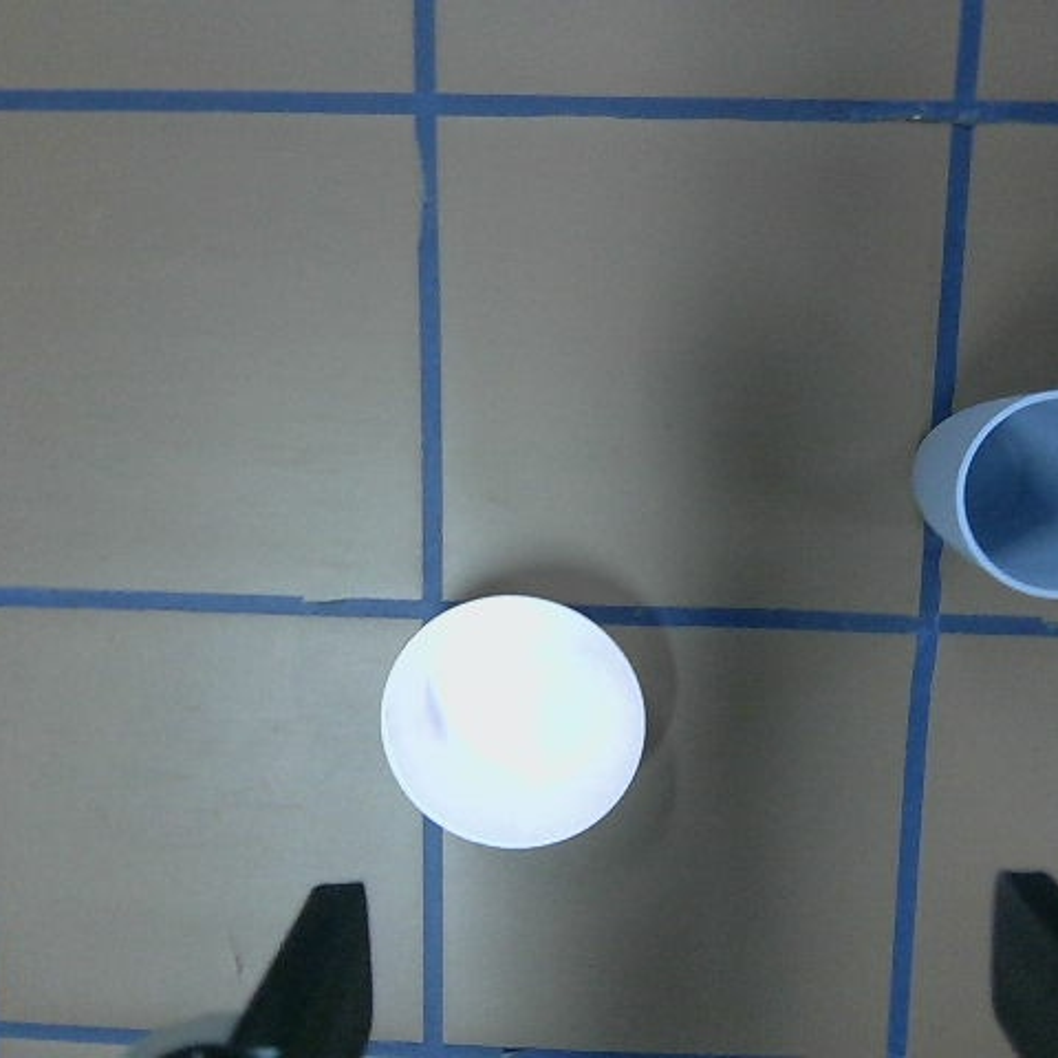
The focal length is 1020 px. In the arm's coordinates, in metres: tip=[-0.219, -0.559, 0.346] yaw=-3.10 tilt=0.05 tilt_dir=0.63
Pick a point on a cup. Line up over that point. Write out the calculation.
Cup: pixel (1045, 486)
Where the gripper would land: (649, 556)
Offset right in the image ≈ 0.183 m
Offset up in the image ≈ 0.034 m
Image right, in the arm's axes = (cos(yaw), sin(yaw)) = (cos(-3.10), sin(-3.10)) = (-0.999, -0.042)
Image up, in the arm's axes = (-sin(yaw), cos(yaw)) = (0.042, -0.999)
Move = offset right · image right + offset up · image up = 0.183 · (-0.999, -0.042) + 0.034 · (0.042, -0.999) = (-0.181, -0.042) m
Goal = tip + move = (-0.219, -0.559) + (-0.181, -0.042) = (-0.400, -0.601) m
Distance to move = √((-0.181)² + (-0.042)²) = 0.186 m
Lined up before moving (within 0.02 m)? 0.186 ≥ 0.02, so no
